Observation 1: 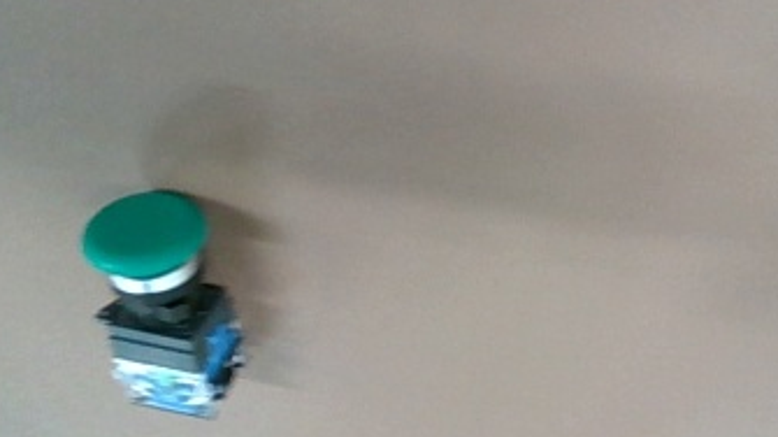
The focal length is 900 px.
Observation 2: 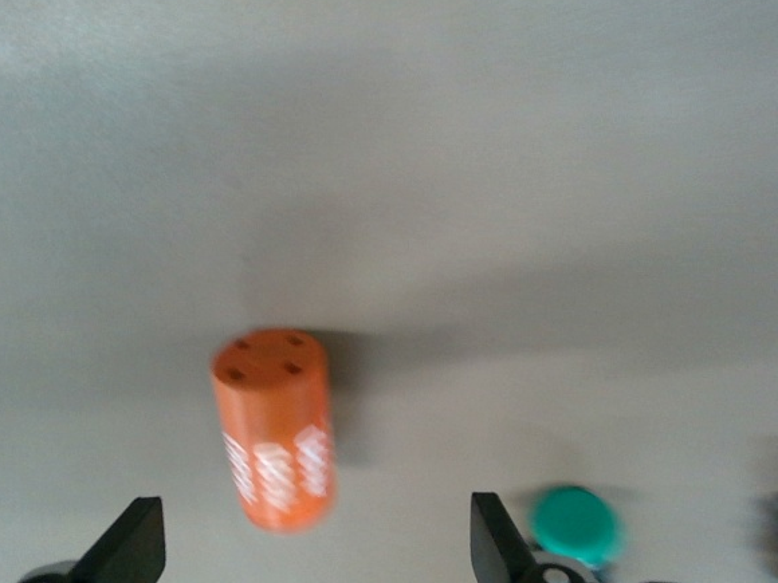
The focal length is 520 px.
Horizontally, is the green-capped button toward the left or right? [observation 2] Right
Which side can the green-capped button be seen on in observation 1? Left
